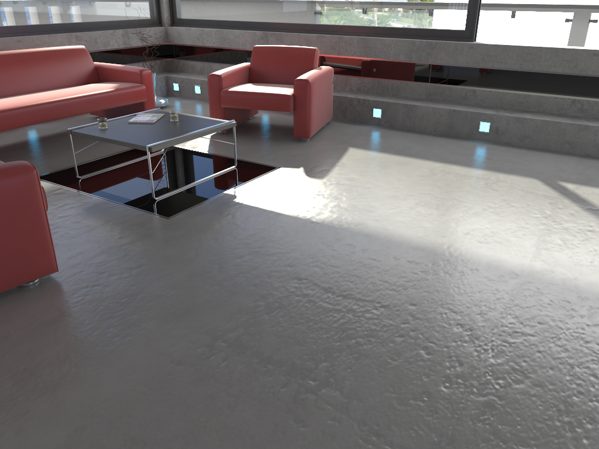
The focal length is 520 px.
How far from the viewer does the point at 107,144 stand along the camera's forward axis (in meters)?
5.44

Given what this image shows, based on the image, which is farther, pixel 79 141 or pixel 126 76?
pixel 126 76

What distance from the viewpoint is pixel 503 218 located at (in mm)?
3713

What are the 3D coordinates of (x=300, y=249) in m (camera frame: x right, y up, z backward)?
(0.01, -0.16, -3.25)

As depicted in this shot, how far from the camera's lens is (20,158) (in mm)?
4977

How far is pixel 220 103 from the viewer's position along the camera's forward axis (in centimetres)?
567

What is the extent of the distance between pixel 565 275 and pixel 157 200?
2869mm

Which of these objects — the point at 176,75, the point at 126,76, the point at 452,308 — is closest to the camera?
the point at 452,308

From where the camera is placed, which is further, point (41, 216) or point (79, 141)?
point (79, 141)

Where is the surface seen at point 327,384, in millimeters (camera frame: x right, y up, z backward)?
(115, -662, -2139)

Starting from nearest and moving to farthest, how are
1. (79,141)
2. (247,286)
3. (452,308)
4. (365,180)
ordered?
(452,308)
(247,286)
(365,180)
(79,141)

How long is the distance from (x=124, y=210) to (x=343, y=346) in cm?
218

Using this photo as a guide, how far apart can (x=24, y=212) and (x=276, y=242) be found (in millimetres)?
1449

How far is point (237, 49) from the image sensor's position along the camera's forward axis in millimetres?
7465

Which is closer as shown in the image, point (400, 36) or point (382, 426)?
point (382, 426)

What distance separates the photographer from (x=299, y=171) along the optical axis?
468 centimetres

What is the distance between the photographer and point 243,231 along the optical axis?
3500 mm

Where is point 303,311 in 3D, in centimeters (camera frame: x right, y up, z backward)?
(2, -44, -263)

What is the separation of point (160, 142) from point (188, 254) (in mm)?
1148

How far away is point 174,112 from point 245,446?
3.43m

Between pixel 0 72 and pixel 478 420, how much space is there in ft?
18.0

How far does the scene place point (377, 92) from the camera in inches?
257

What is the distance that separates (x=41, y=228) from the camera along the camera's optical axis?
2.75m
